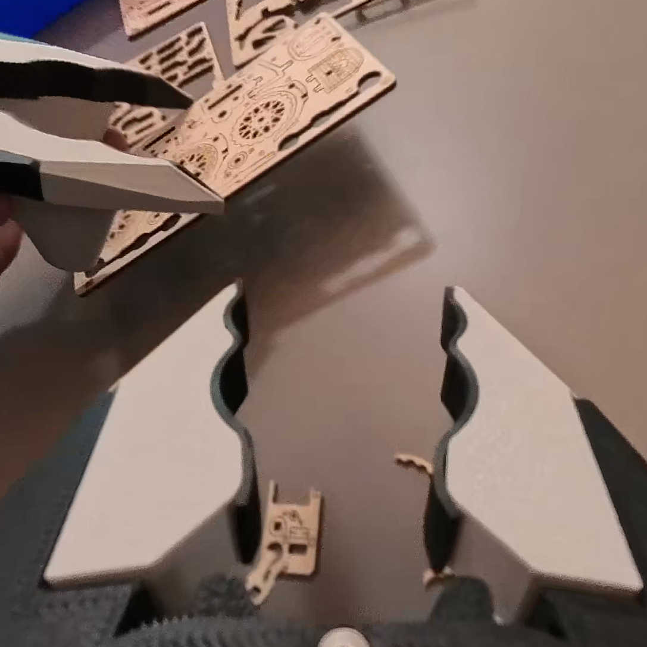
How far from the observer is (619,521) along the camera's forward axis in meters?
0.066

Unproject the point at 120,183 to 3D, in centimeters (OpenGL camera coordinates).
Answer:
(-7.3, 5.1, -18.1)

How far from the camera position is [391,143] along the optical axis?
0.254m

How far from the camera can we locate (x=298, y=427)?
20.2 centimetres

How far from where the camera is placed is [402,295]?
0.699 feet

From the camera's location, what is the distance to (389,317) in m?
0.210

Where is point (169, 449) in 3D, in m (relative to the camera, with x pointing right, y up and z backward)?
(-0.025, -0.021, -0.080)

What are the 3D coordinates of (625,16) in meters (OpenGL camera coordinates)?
(0.155, 0.156, -0.238)

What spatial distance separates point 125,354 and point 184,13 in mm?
286

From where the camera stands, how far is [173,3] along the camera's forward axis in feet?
1.258

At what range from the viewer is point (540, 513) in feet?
0.221

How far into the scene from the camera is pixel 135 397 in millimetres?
91

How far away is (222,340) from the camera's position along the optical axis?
0.106 metres
